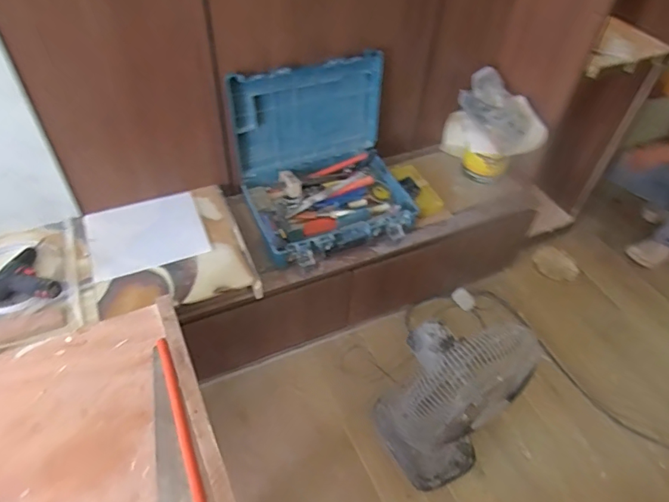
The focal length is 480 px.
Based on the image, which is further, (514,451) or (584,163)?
(584,163)

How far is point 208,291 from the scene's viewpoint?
1.246 meters

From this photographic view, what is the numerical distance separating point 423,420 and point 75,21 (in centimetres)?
140.2

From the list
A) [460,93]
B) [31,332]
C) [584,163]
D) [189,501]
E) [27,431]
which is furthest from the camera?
[584,163]

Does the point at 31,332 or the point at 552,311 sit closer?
the point at 31,332

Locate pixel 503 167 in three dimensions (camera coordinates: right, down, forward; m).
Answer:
(0.607, -0.301, 1.718)

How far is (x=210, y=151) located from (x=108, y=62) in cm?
37.8

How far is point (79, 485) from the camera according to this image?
2.816 feet

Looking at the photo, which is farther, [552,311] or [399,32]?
[552,311]

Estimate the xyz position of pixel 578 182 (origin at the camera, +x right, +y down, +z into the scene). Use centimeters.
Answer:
(98.3, -27.5, 192.8)

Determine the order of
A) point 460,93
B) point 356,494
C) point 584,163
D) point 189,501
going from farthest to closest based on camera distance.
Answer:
point 584,163, point 460,93, point 356,494, point 189,501

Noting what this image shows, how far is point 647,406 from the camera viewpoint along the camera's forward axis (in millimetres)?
1520

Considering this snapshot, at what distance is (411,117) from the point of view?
65.66 inches

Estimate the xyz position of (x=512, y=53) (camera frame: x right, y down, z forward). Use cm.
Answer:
(59.2, -65.8, 159.3)

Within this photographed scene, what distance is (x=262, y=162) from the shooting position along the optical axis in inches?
59.03

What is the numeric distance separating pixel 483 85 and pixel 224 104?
899mm

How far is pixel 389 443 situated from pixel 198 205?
3.010 feet

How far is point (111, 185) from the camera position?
138.7 cm

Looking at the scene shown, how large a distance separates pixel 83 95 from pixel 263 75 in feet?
1.503

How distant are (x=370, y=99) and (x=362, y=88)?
55 mm

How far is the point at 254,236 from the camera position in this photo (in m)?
1.409

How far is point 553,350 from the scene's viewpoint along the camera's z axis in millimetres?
1673

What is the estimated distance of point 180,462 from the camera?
2.826 ft
